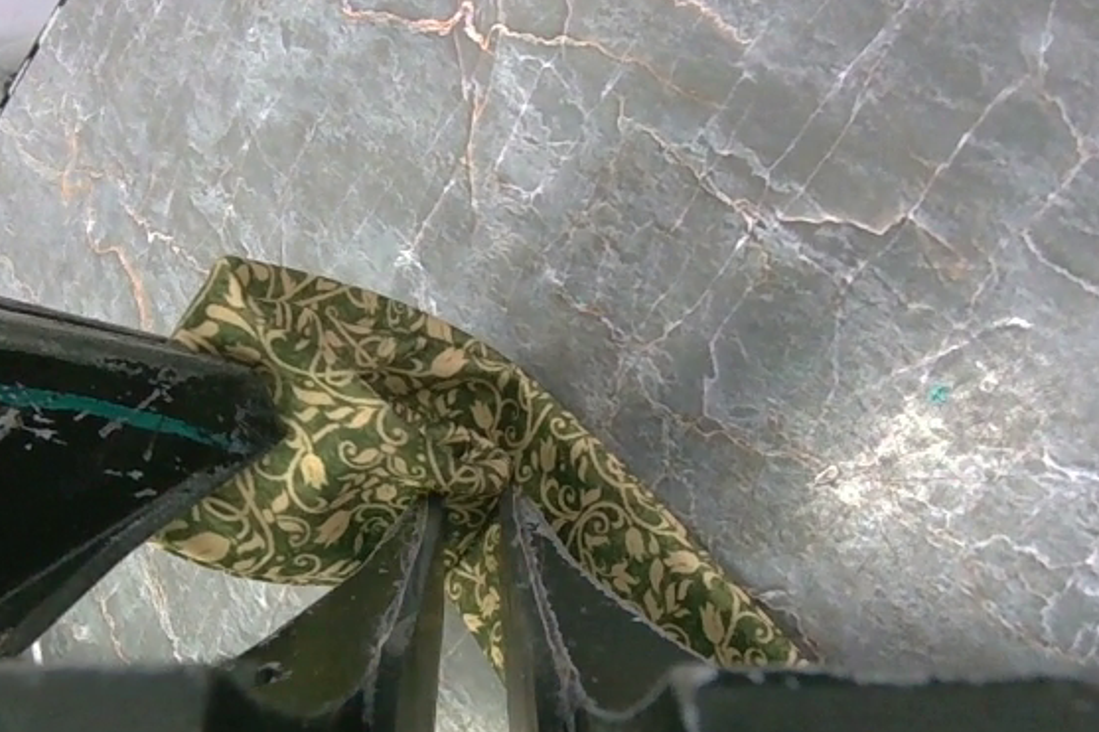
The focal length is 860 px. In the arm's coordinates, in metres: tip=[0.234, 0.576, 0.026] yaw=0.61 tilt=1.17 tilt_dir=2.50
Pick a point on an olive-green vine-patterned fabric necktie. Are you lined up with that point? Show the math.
Olive-green vine-patterned fabric necktie: at (417, 415)
Going straight down, the gripper lands at: (470, 512)
Gap right in the picture ≈ 0.003 m
Gap up in the picture ≈ 0.014 m
Picture right, in the arm's axes = (cos(yaw), sin(yaw)) = (cos(0.61), sin(0.61)) = (0.820, 0.573)
Picture up, in the arm's axes = (-sin(yaw), cos(yaw)) = (-0.573, 0.820)
Move = gap right × picture right + gap up × picture up = 0.003 × (0.820, 0.573) + 0.014 × (-0.573, 0.820) = (-0.006, 0.013) m
New position = tip + move = (0.234, 0.576) + (-0.006, 0.013) = (0.228, 0.589) m
Distance to move = √((-0.006)² + 0.013²) = 0.014 m
Lined up (within 0.02 m)? 0.014 < 0.02, so yes
